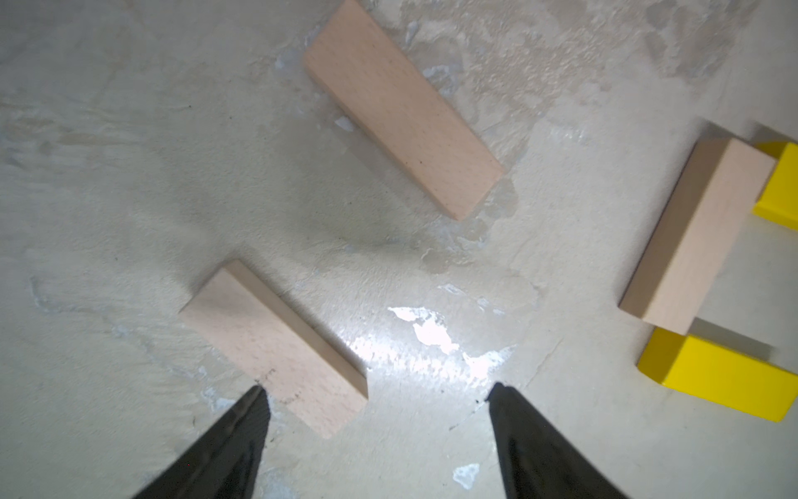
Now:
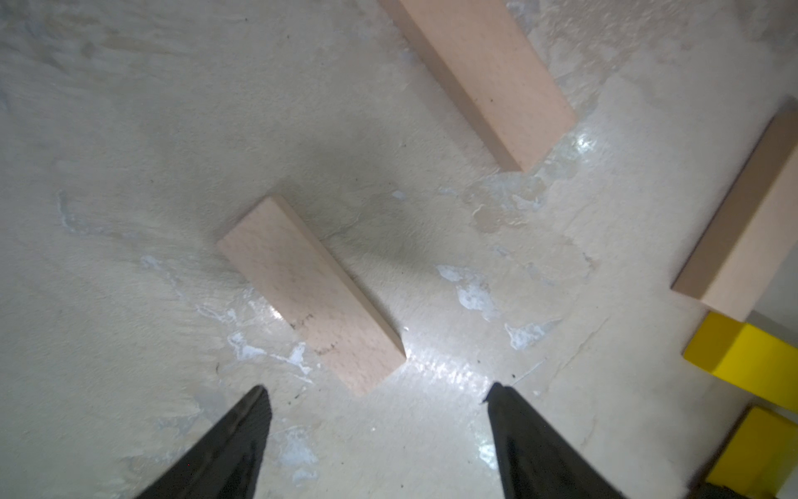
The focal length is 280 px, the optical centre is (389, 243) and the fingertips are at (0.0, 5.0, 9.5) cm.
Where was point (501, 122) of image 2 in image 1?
[433, 180]
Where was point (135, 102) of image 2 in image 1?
[94, 189]
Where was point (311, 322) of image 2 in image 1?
[274, 375]
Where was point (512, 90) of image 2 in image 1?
[440, 150]
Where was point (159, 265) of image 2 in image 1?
[130, 333]
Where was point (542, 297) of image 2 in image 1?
[496, 326]
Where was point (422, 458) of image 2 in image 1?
[398, 485]
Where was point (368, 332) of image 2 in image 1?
[329, 379]
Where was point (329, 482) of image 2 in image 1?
out of view
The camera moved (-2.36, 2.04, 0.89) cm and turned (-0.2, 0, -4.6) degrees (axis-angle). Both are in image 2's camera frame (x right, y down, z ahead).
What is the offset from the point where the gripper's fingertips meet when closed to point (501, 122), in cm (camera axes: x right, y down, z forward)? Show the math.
Match in image 1: (433, 180)
Lens distortion: small
Corrected for the turn = (433, 180) rotated by (0.2, 0, 4.6) degrees = (438, 183)
Shift in x = 438 - 501 = -63 px
Pixels from centre = 438 - 389 = 49 px
Depth = (focal length · move right - pixels from centre · move ahead) / shift = (280 · (-2.36) - 49 · 0.89) / (-63) = (-660.8 - 43.61) / (-63) = -704.41 / (-63) = 11.2 cm
Right of the camera ≈ 4.5 cm
Down from the camera ≈ -4.5 cm
Offset = (right, down, depth) - fingertips = (4.5, -4.5, 11.2) - (0.0, 5.0, 9.5) = (4.5, -9.5, 1.7) cm
Would the fingertips close on that exact spot? no
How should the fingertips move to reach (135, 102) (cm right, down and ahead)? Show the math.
Match in image 1: (94, 189)
Lens distortion: small
Corrected for the turn = (94, 189) rotated by (0.2, 0, 4.6) degrees = (99, 164)
Shift in y = 164 - 102 = 62 px
Pixels from centre = 164 - 243 = -79 px
Depth = (focal length · move down - pixels from centre · move ahead) / shift = (280 · 2.04 - (-79) · 0.89) / 62 = (571.2 - (-70.31)) / 62 = 641.51 / 62 = 10.3 cm
Right of the camera ≈ -9.4 cm
Down from the camera ≈ -4.9 cm
Offset = (right, down, depth) - fingertips = (-9.4, -4.9, 10.3) - (0.0, 5.0, 9.5) = (-9.4, -9.9, 0.8) cm
Would the fingertips close on that exact spot? no
